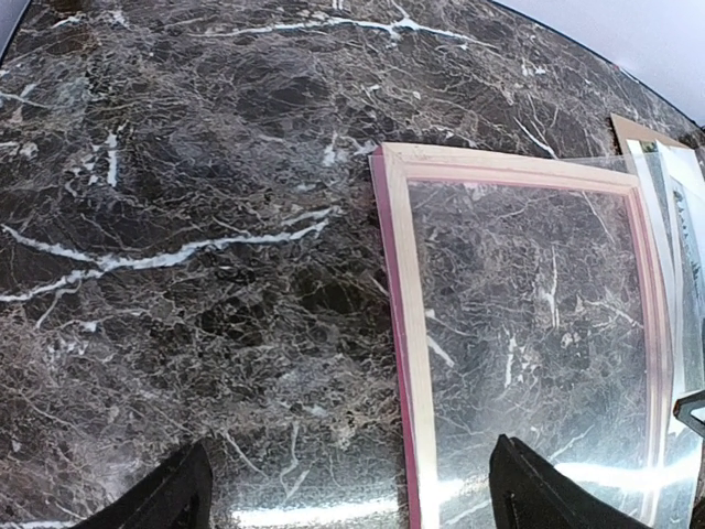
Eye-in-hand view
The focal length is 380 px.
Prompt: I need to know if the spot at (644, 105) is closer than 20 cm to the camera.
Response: No

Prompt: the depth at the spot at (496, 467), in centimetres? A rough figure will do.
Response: 9 cm

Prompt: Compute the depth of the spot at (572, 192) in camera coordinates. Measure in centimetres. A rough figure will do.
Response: 32 cm

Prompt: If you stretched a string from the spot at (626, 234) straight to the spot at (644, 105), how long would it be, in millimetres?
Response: 269 mm

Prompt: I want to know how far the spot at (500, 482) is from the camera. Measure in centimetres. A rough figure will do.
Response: 8 cm

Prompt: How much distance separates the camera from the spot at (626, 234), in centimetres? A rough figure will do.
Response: 34 cm

